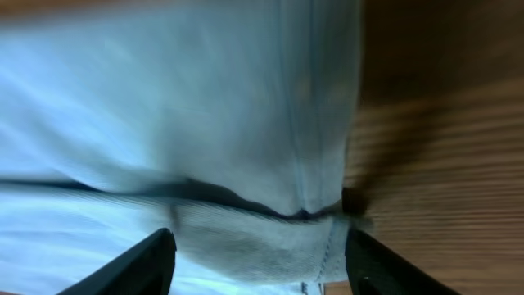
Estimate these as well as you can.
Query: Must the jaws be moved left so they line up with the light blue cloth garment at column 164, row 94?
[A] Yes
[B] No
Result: [A] Yes
